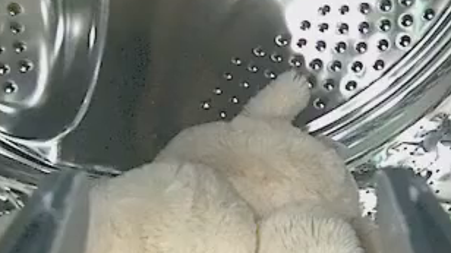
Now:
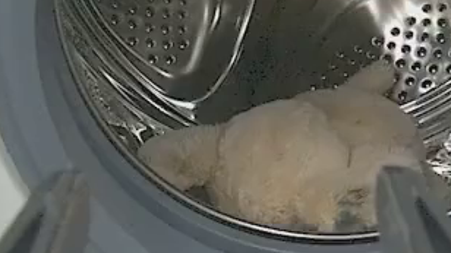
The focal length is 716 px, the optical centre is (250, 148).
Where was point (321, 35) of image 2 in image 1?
[210, 38]
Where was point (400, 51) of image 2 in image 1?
[313, 50]
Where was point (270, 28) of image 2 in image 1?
[140, 36]
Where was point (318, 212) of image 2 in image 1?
out of view
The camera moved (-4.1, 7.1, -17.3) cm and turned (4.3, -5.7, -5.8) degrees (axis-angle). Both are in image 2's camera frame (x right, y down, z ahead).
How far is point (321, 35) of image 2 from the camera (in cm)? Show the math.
Match in image 1: (210, 38)
Lens distortion: small
Corrected for the turn = (210, 38) rotated by (-4.3, 5.7, 5.8) degrees = (290, 93)
Shift in y = 93 - 35 = 58 px
Pixels from centre = 93 - 148 = -55 px
Depth = (focal length · move down - pixels from centre · move ahead) / shift = (716 · 7.1 - (-55) · (-17.3)) / 58 = (5083.6 - 951.5) / 58 = 4132.1 / 58 = 71.2 cm
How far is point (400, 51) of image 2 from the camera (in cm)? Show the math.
Match in image 1: (313, 50)
Lens distortion: small
Corrected for the turn = (313, 50) rotated by (-4.3, 5.7, 5.8) degrees = (392, 114)
Shift in y = 114 - 51 = 63 px
Pixels from centre = 114 - 148 = -34 px
Depth = (focal length · move down - pixels from centre · move ahead) / shift = (716 · 7.1 - (-34) · (-17.3)) / 63 = (5083.6 - 588.2) / 63 = 4495.4 / 63 = 71.4 cm
